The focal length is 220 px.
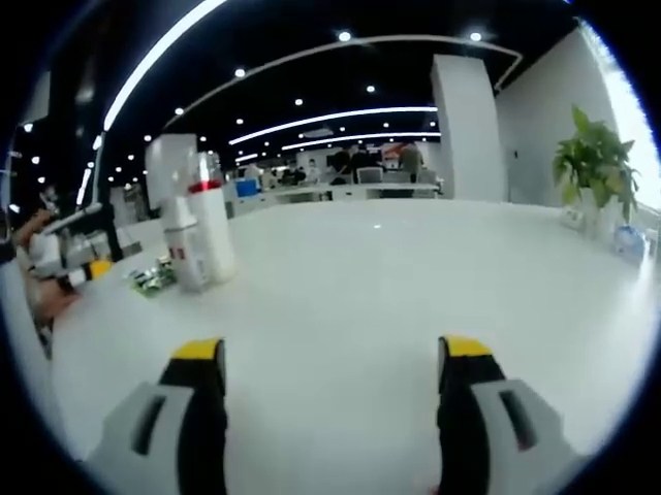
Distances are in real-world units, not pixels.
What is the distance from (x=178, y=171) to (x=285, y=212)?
0.634 m

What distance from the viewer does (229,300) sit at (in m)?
0.216

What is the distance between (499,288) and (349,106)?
176.04 inches

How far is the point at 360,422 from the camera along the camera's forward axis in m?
0.084

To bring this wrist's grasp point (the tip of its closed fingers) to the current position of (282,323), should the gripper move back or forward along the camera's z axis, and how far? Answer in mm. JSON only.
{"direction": "forward", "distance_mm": 48}

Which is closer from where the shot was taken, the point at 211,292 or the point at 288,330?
the point at 288,330

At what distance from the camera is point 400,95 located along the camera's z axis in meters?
3.017

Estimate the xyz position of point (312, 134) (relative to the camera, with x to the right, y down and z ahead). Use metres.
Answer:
(-0.416, -2.559, 4.430)

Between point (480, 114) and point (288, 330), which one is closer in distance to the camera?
point (288, 330)

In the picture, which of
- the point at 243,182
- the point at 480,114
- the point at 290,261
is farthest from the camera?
the point at 243,182

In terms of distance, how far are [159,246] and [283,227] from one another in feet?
1.329

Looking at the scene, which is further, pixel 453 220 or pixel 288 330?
pixel 453 220

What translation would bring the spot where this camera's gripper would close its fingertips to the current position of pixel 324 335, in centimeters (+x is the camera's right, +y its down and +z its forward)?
(-1.6, 1.3, 3.1)

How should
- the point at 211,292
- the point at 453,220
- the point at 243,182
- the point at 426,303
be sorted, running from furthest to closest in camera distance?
the point at 243,182 > the point at 453,220 > the point at 211,292 > the point at 426,303

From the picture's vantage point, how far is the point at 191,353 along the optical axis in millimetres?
81

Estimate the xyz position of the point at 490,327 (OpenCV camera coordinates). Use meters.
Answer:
(0.130, 0.066, 0.134)

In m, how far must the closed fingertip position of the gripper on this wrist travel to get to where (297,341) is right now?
0.047

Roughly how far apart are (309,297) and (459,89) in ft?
8.672

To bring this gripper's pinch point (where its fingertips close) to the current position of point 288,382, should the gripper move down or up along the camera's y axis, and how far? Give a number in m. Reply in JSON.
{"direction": "down", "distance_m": 0.029}

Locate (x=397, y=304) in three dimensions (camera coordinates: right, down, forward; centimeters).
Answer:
(6.2, 5.3, 19.1)

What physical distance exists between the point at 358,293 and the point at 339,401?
0.419 feet

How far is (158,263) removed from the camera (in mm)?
358

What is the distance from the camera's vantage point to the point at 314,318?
7.17 inches

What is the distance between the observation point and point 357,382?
4.43 inches

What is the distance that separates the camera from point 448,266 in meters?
0.255

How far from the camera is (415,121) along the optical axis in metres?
3.847

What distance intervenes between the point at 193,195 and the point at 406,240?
0.344 metres
